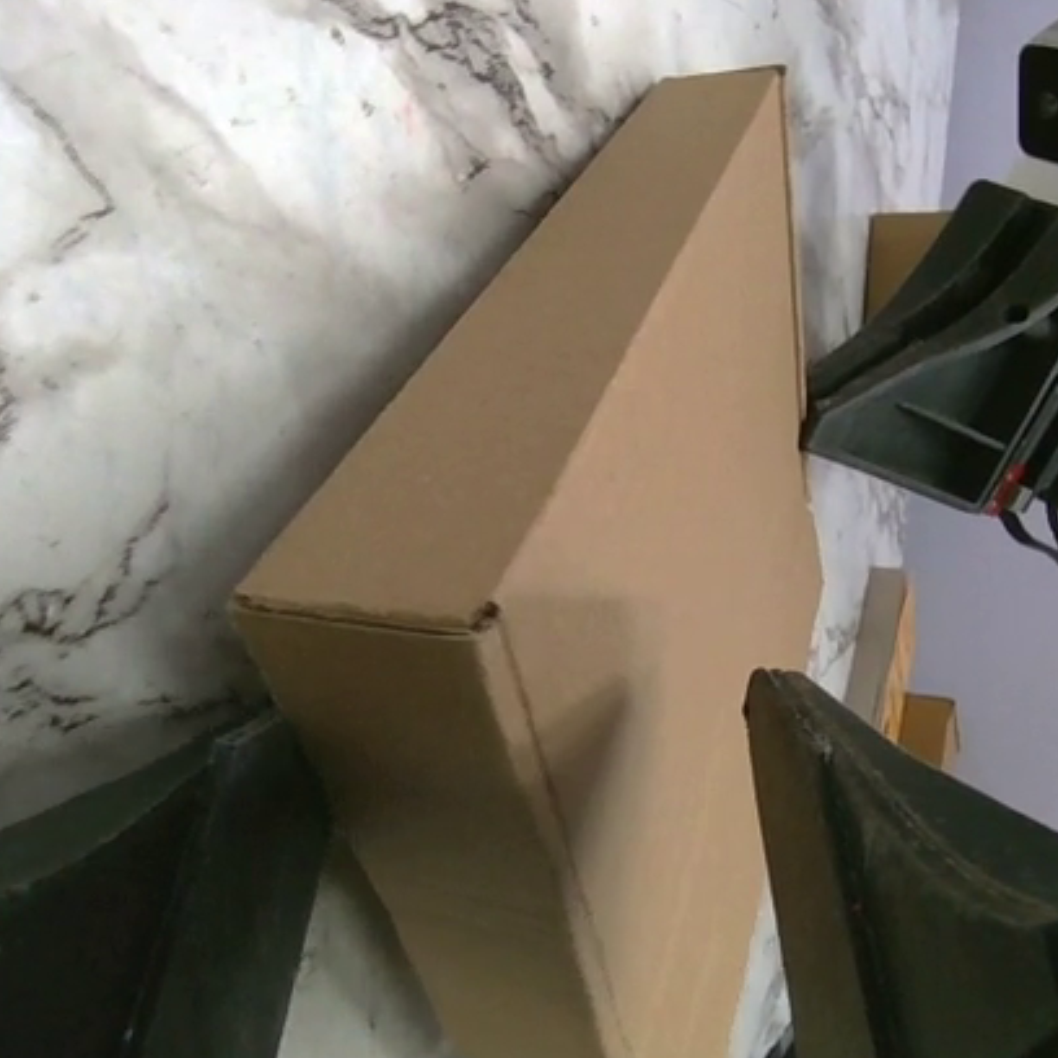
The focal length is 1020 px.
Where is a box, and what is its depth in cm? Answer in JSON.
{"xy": [512, 623], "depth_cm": 10.9}
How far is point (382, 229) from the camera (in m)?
0.162
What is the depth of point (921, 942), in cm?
7.6
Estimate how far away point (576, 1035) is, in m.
0.149
